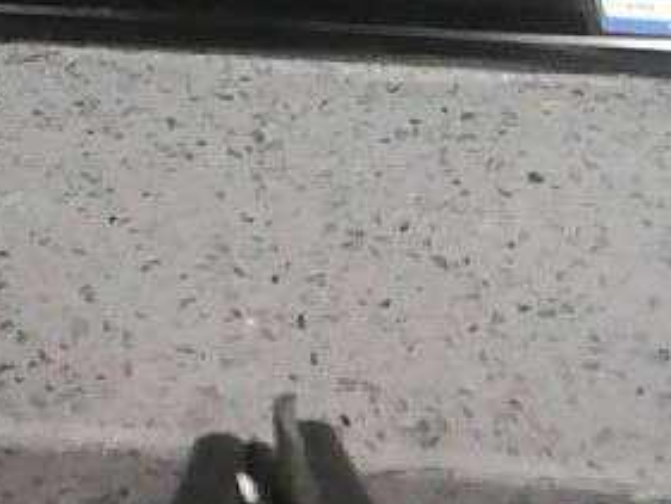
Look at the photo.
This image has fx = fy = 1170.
Q1. the depth at the spot at (557, 213) (cm)?
A1. 18.8 cm

Q2. the depth at the spot at (399, 337) (cm)?
A2. 16.7 cm

Q3. the depth at the spot at (173, 474) (cm)?
A3. 15.2 cm

Q4. the depth at the spot at (263, 41) (cm)?
A4. 21.5 cm

Q5. the depth at the spot at (17, 51) (cm)?
A5. 21.1 cm

Q6. the depth at the spot at (452, 91) (cm)?
A6. 21.0 cm

Q7. From the camera's point of view, is the spot at (278, 99) more than 13 cm away?
A7. yep

